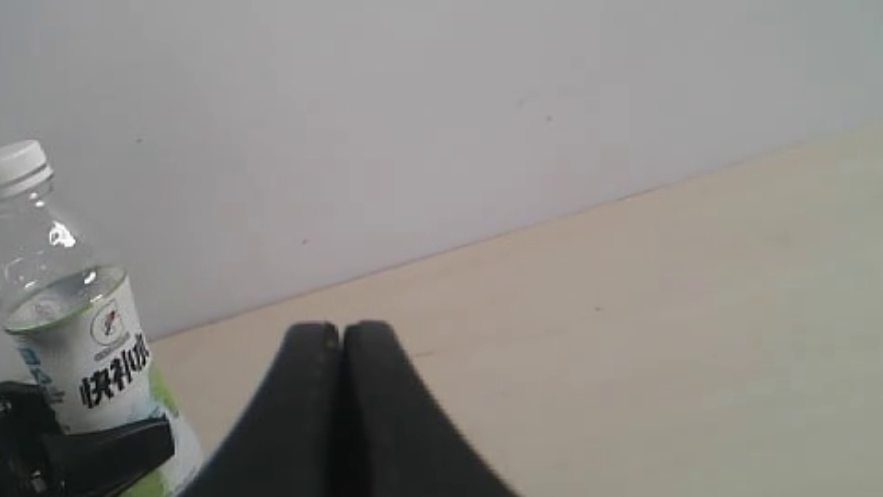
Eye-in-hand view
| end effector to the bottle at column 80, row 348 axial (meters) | 0.300 |
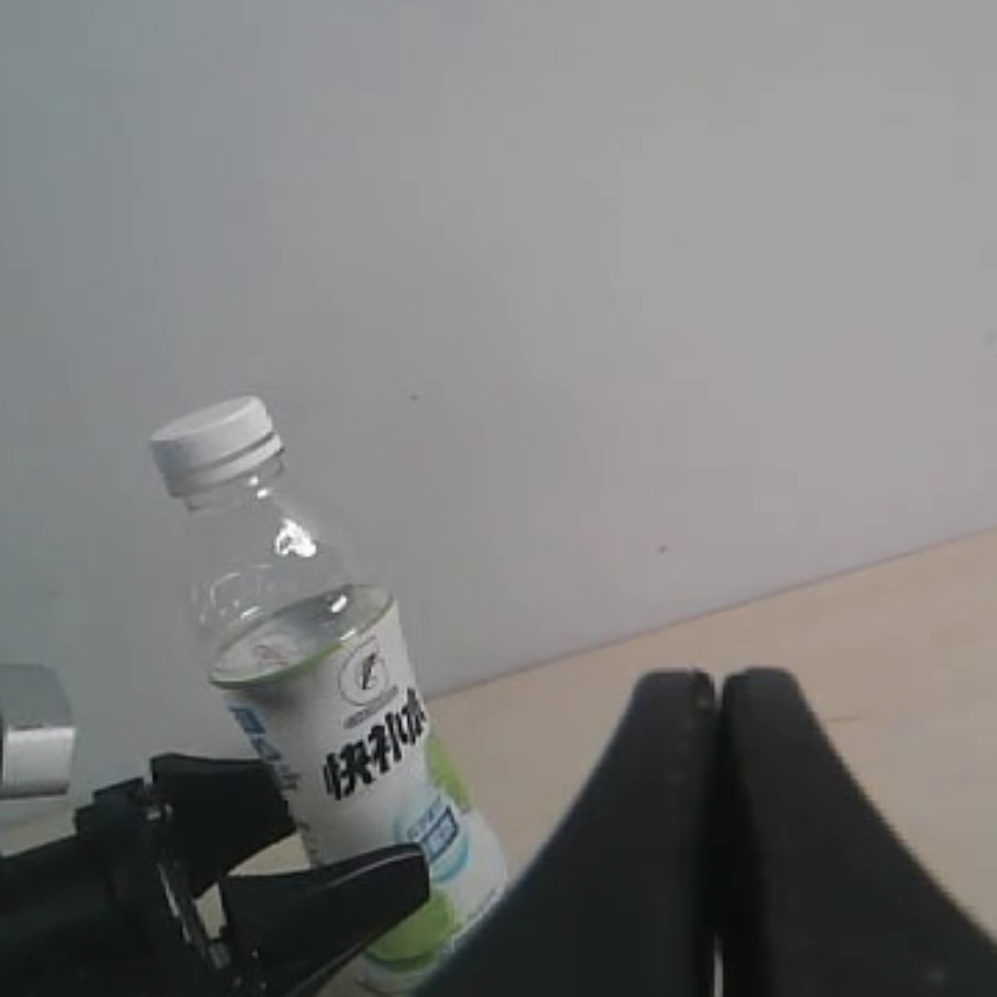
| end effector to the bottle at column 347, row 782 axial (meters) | 0.296 |
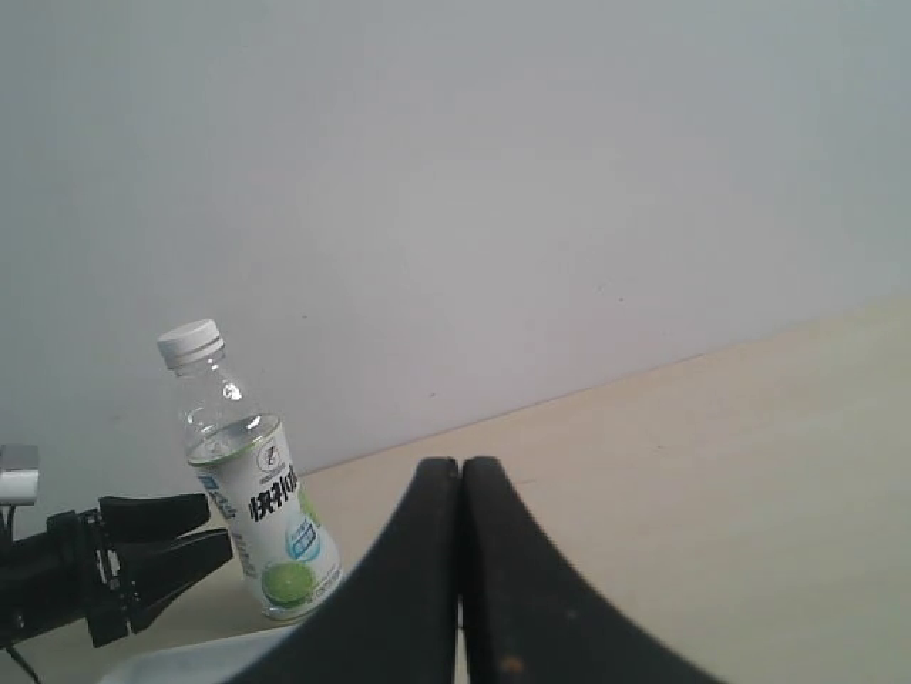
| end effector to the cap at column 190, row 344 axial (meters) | 0.311 |
